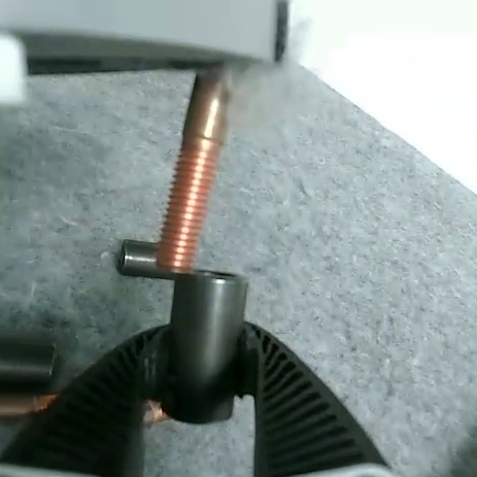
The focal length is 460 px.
I need the length of the copper bolt @ (205, 124). In cm, please. Answer in JSON. -> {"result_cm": 4.8}
